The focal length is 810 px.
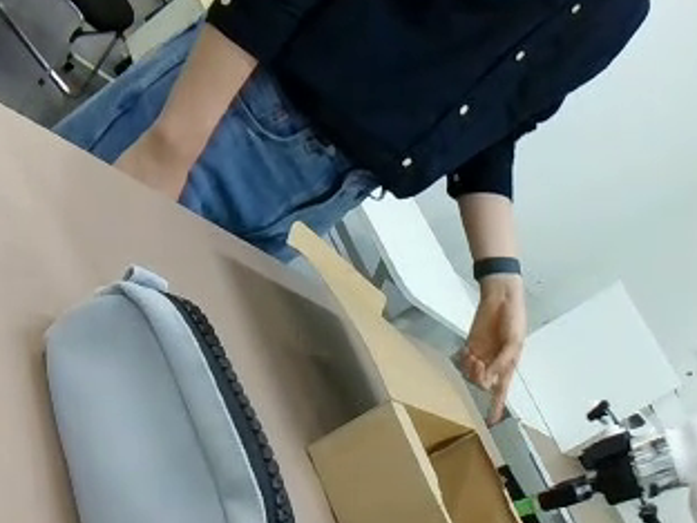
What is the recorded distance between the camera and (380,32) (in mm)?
793

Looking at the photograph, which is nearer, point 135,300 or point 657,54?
point 135,300

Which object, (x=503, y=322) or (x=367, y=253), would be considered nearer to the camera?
(x=503, y=322)

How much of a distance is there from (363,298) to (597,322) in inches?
75.91

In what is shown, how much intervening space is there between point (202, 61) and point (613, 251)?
325.9 centimetres

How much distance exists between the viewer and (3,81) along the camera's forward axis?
214.0 centimetres

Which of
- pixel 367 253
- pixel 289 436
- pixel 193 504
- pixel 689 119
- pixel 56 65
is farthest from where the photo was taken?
pixel 689 119

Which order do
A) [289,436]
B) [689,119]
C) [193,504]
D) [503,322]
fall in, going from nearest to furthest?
1. [193,504]
2. [289,436]
3. [503,322]
4. [689,119]

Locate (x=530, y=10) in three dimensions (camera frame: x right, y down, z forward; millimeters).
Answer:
(184, -260, 792)

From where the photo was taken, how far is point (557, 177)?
307.4 centimetres

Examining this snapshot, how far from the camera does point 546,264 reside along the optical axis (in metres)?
3.72

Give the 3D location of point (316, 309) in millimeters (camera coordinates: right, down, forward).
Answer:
(-35, 52, 879)

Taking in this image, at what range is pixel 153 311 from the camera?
1.315 ft

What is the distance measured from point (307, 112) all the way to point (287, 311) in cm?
21.6

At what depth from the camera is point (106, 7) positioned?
2067 millimetres

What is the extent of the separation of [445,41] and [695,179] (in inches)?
118.54

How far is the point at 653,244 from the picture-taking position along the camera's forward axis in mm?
3632

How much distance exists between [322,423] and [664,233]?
3286 mm

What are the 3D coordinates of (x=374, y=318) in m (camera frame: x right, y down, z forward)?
(0.024, 0.053, 0.760)

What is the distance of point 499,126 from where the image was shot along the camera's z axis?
0.93 metres

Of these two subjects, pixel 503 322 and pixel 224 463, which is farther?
pixel 503 322

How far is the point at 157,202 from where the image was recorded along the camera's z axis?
68.5 cm

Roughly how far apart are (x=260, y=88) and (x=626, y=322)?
1.95 meters
